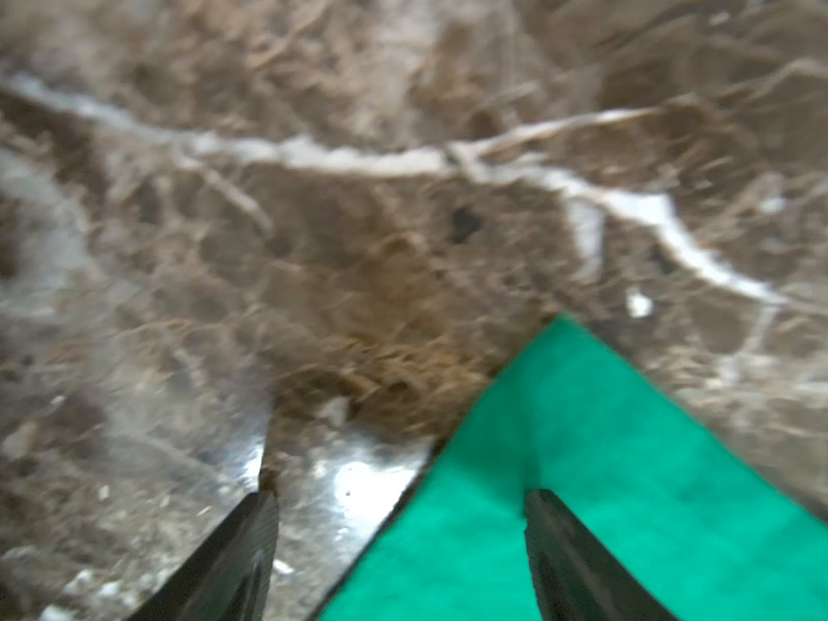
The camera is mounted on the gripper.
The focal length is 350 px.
**Relative to where the hand is now, is the cloth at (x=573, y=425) left or right?**
right

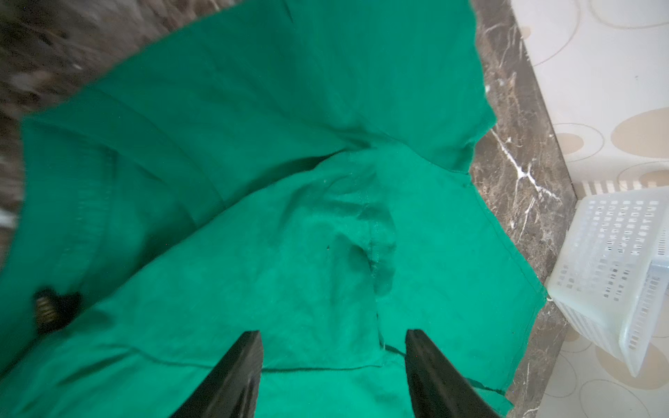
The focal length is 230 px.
**Relative to where the hand is now, is the cloth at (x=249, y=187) left or right?**
left

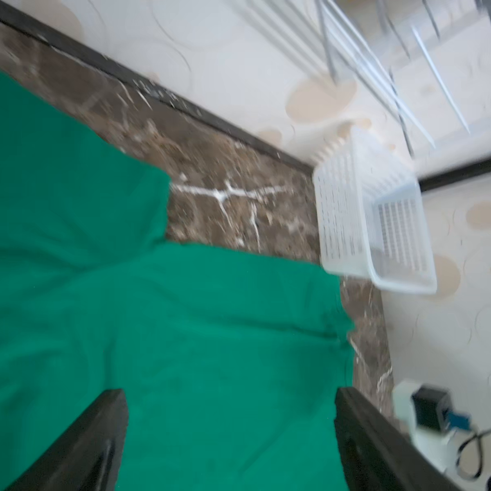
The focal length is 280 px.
**Relative to where the hand is now, is the cloth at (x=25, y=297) left or right?**
left

